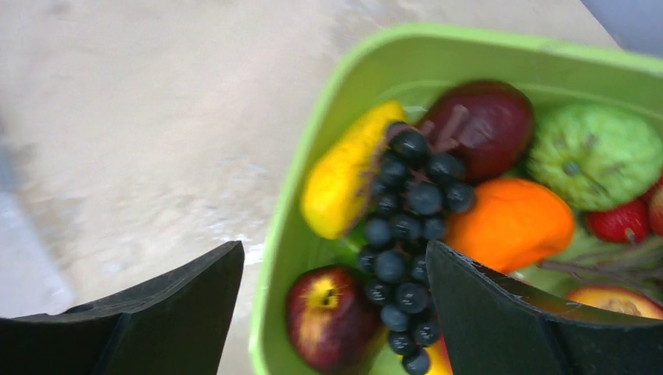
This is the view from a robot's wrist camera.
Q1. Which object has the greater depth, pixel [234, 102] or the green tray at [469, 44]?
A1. It would be pixel [234, 102].

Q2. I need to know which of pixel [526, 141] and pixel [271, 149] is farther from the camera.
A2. I think pixel [271, 149].

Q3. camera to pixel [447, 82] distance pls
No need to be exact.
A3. The camera is 26 cm from pixel [447, 82].

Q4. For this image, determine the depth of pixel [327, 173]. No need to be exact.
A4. Roughly 22 cm from the viewpoint.

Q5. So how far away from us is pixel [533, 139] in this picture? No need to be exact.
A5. 23 cm from the camera.

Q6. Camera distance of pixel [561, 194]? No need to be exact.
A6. 22 cm, roughly.

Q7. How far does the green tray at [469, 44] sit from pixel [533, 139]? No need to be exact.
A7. approx 8 cm

